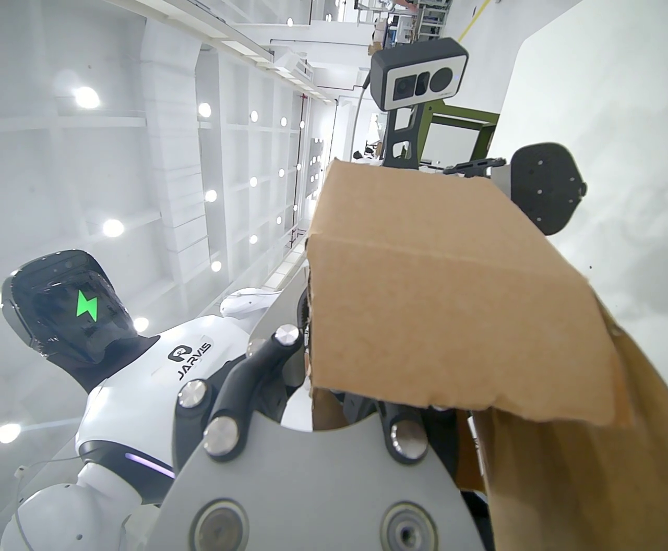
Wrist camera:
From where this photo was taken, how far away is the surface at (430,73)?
0.17 m
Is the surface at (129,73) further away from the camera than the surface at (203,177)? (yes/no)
no
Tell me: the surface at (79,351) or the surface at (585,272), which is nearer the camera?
the surface at (585,272)
